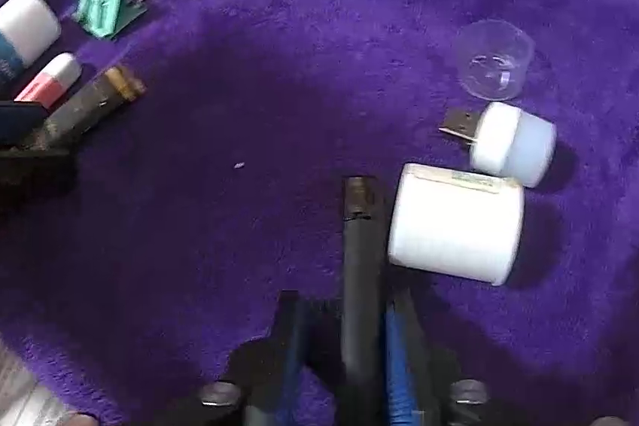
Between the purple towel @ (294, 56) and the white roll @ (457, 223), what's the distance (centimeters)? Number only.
10.4

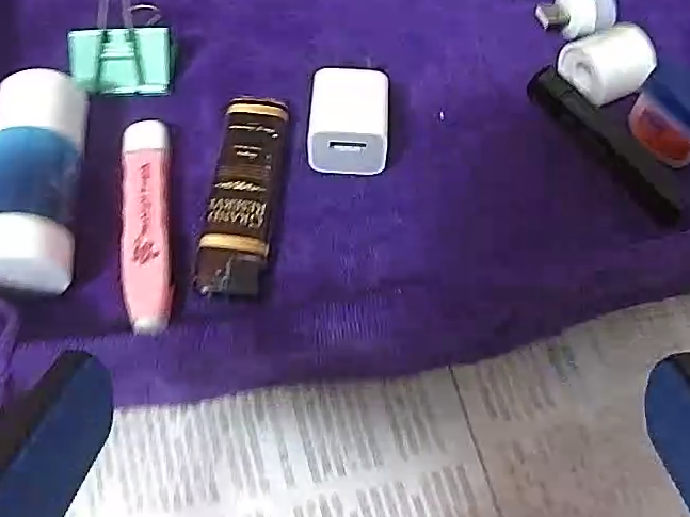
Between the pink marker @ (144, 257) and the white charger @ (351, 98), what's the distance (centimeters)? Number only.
8.8

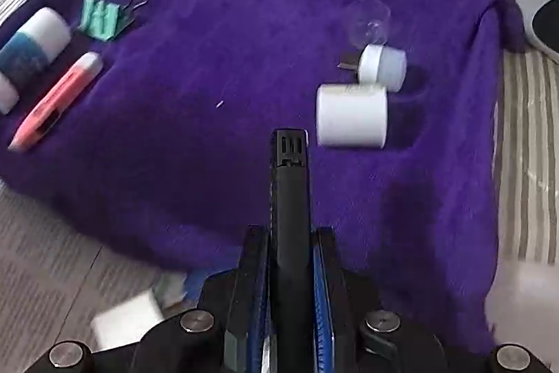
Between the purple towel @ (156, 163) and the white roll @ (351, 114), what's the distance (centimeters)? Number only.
10.2

